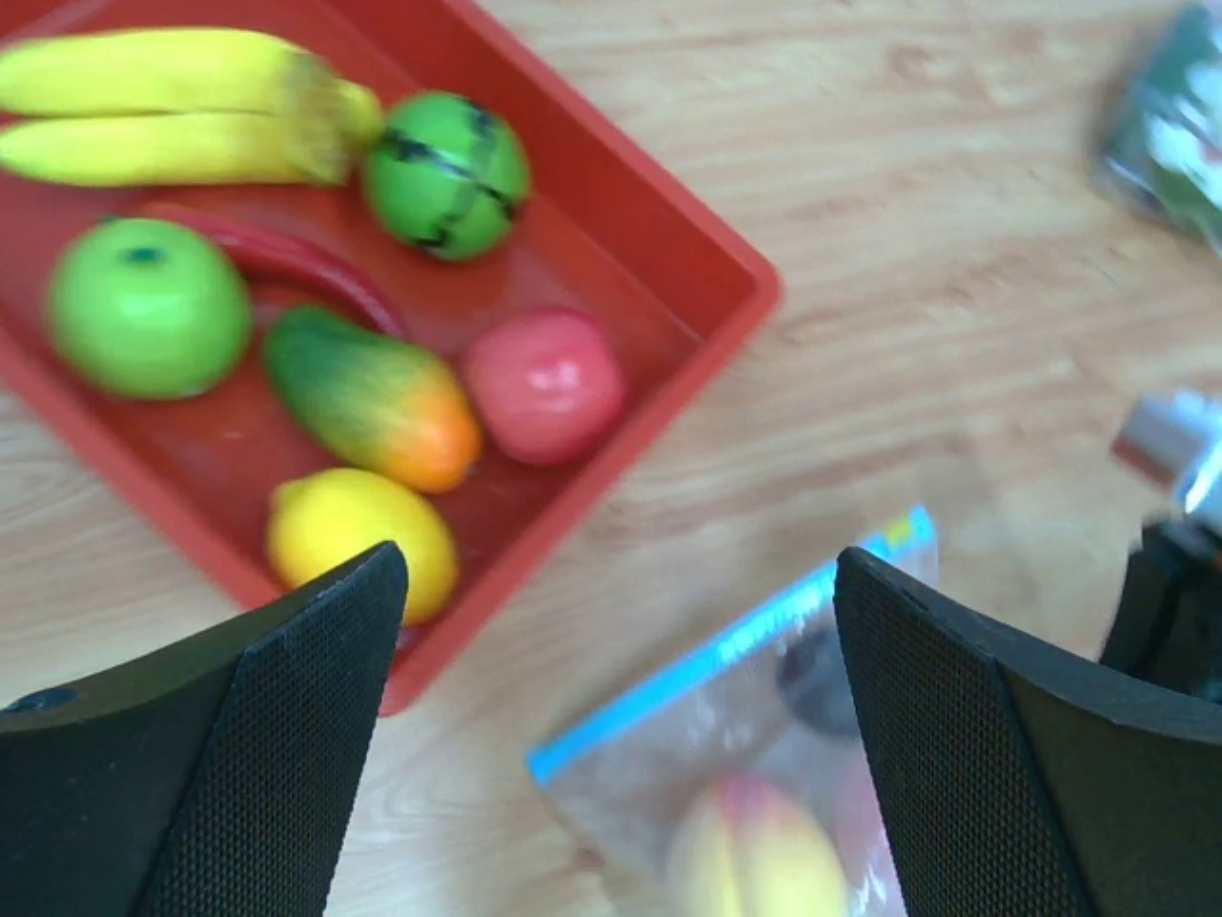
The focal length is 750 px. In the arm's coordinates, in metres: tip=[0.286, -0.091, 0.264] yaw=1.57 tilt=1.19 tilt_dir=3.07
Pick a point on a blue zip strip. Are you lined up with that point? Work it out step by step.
Blue zip strip: at (673, 686)
Going straight down, the gripper lands at: (532, 656)
Error right in the picture ≈ 0.070 m
Error up in the picture ≈ -0.014 m
Picture right, in the arm's axes = (cos(yaw), sin(yaw)) = (cos(1.57), sin(1.57)) = (0.001, 1.000)
Picture up, in the arm's axes = (-sin(yaw), cos(yaw)) = (-1.000, 0.001)
Move = error right × picture right + error up × picture up = 0.070 × (0.001, 1.000) + (-0.014) × (-1.000, 0.001) = (0.014, 0.070) m
Target = tip + move = (0.286, -0.091) + (0.014, 0.070) = (0.300, -0.021) m
Length of the move = √(0.014² + 0.070²) = 0.071 m
Lined up (within 0.02 m)? 0.071 ≥ 0.02, so no
